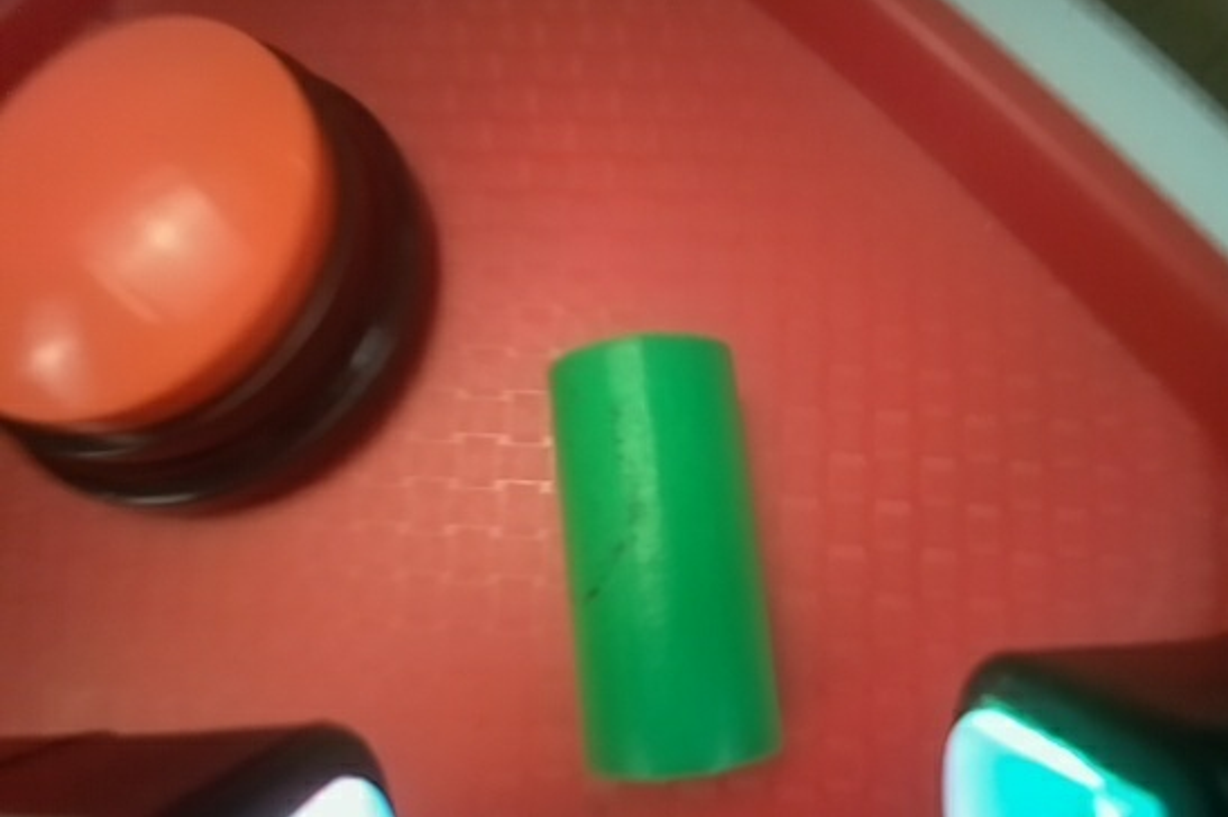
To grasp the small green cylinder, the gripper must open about 3 cm.
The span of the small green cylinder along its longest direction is 6 cm.
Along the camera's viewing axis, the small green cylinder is 11 cm out.
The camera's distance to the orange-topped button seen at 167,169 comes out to 11 cm.
